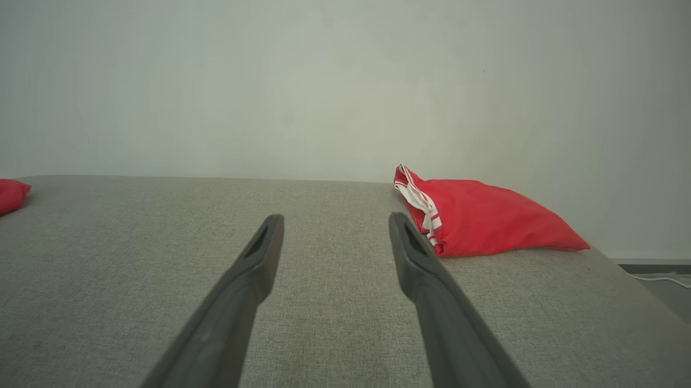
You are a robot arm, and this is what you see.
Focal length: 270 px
1. Distance between the surface at (318, 87) and the surface at (433, 330) please
557 mm
2. Distance between the surface at (435, 327) and the surface at (105, 133) please
811 mm
3. Distance between the surface at (359, 99) and the surface at (201, 202) please
365 mm
4. Depth comparison between the surface at (360, 177) and the surface at (433, 330): which is farther?
The surface at (360, 177)
5. What is the distance between the camera and the surface at (359, 99)?
546 mm
6. Find the distance between the surface at (201, 202) and the camera.
364 mm
7. Range to the surface at (105, 133)?
590 mm
8. Quick sanity check: the surface at (435, 327) more than 30 mm out from the camera? True or false?
True
